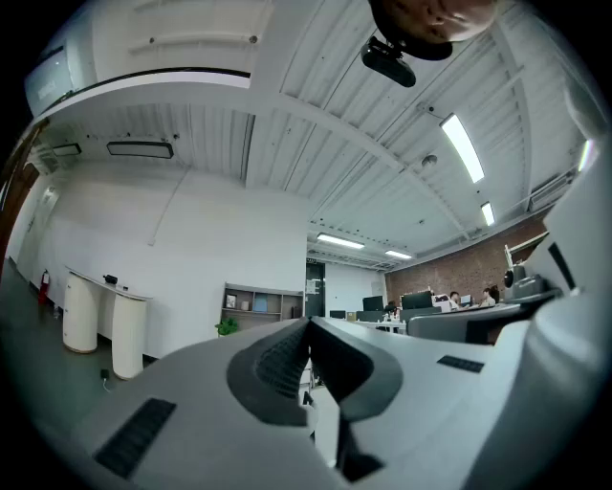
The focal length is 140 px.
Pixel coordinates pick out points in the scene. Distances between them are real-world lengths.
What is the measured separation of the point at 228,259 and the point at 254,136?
1.37m

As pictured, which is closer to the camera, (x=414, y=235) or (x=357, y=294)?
(x=414, y=235)

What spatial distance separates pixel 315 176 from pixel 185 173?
1946 mm

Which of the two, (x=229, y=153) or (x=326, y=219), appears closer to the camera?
(x=229, y=153)

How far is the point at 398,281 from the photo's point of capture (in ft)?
16.54

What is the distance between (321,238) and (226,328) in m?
2.17

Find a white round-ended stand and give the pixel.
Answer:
(128, 337)

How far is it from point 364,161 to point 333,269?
3759 mm

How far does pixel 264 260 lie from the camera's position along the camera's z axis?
5.542 feet

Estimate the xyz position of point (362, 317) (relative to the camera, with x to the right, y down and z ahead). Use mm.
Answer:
(1355, 1654, 3057)

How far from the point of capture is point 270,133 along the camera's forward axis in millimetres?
1390

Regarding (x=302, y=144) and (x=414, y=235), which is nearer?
(x=302, y=144)

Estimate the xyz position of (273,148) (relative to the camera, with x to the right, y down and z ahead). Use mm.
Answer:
(-391, -1234, 1582)

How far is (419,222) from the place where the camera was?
2.80 meters

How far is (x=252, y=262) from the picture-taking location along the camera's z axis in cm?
162.8

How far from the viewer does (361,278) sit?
5.21 m

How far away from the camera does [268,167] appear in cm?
185.5

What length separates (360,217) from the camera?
2.84 m
